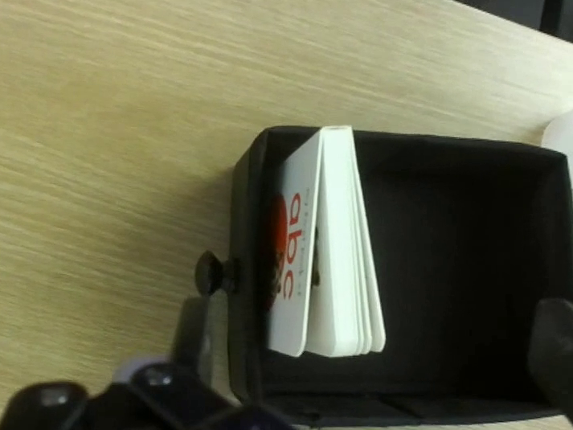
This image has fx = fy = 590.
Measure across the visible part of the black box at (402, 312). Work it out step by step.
True size ≈ 14.0 cm
Edges: (402, 135), (402, 424)
Size in the image = 424 - 135 = 289 px
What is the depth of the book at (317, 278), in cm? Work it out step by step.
True size ≈ 8.7 cm
Edges: (298, 149), (329, 356)
Size in the image = √((329 - 298)² + (356 - 149)²) = 209 px
Depth = focal length × true size / size in the image = 590 × 8.7 / 209 = 24.6 cm
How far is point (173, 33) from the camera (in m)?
0.34
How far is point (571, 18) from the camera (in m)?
0.66
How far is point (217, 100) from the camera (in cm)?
34.4
